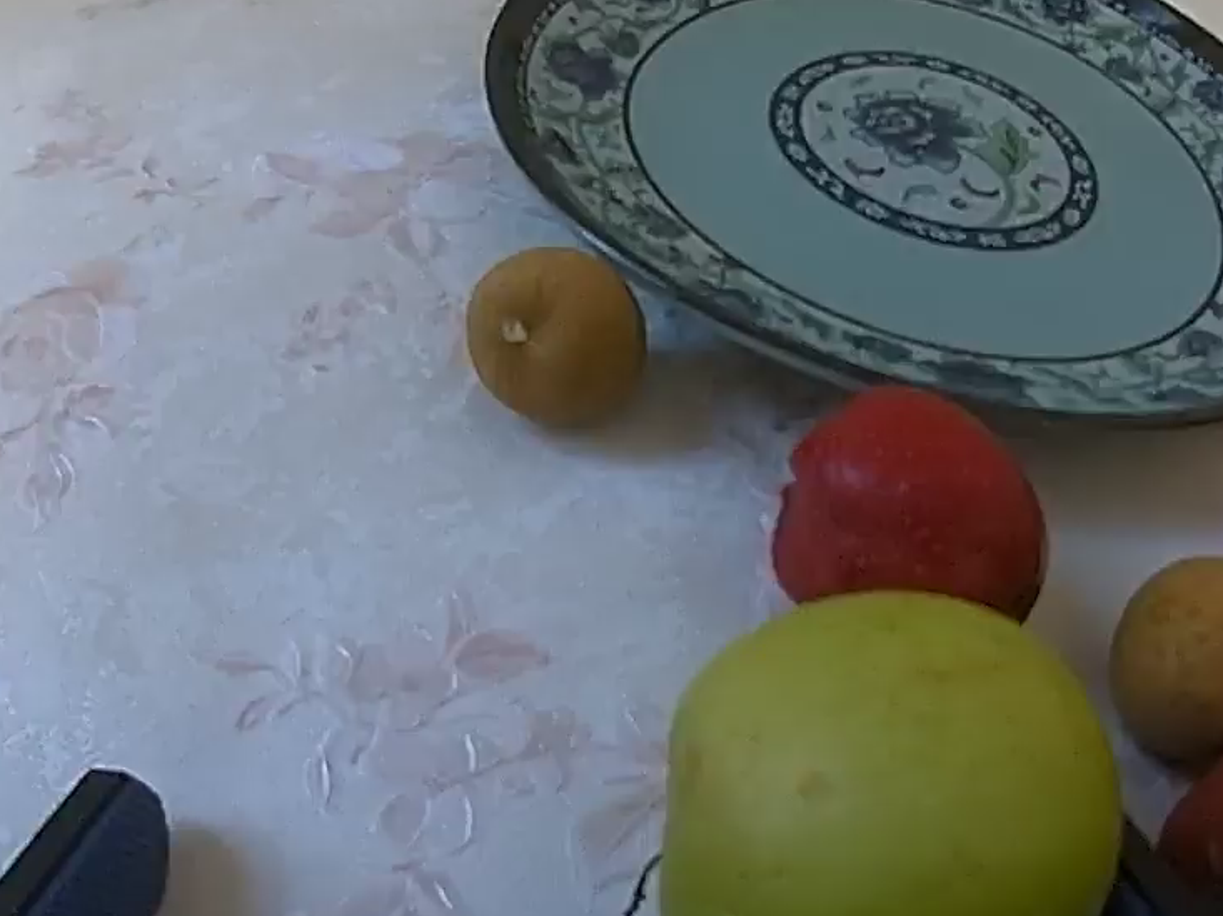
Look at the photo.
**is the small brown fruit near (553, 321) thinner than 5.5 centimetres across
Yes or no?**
yes

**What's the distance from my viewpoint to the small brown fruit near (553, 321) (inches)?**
5 inches

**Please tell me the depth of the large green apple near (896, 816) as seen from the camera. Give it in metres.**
0.08 metres

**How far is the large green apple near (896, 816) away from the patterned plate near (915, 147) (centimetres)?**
15 centimetres

